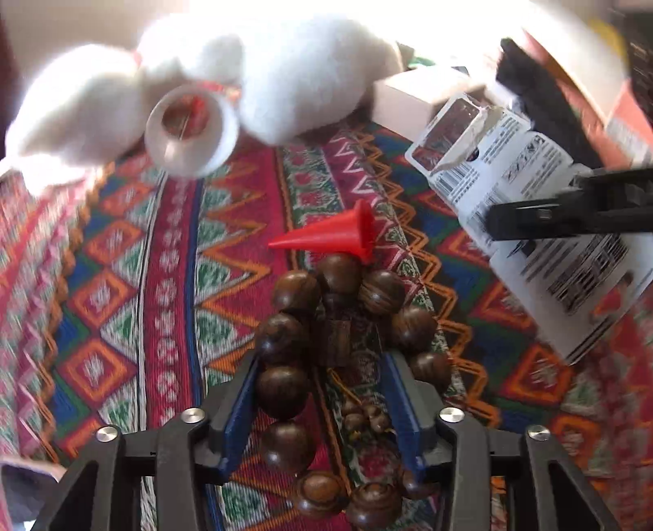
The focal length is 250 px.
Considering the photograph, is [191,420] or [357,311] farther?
[357,311]

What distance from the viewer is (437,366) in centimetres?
9.0

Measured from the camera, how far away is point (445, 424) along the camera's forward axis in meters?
0.060

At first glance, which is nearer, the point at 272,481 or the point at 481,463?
the point at 481,463

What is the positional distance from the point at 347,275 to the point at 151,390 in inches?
4.27

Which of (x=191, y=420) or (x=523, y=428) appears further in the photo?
(x=523, y=428)

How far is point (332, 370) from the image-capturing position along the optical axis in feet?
0.350

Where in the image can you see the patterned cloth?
(123, 286)

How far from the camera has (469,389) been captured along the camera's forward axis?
10.2 cm

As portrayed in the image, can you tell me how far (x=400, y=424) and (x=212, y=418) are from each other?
0.059 metres

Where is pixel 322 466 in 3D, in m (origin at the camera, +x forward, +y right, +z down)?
(0.086, -0.002, 0.079)

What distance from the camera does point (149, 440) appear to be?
52mm

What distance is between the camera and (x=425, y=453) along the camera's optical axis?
0.056 meters

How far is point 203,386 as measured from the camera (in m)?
0.101

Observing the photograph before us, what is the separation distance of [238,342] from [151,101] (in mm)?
185

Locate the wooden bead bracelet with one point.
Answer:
[343, 355]

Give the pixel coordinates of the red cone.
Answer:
(327, 237)

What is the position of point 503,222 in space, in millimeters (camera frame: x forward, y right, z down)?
(114, 92, -25)

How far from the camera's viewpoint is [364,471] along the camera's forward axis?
0.277 feet

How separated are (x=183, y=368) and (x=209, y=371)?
14 mm
